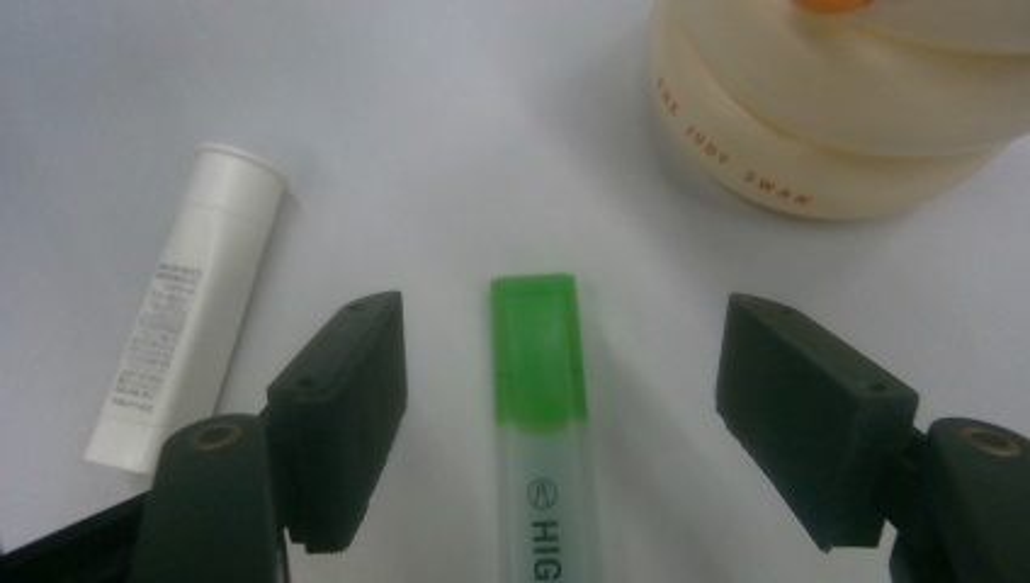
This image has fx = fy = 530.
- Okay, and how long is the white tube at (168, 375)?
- around 86 mm
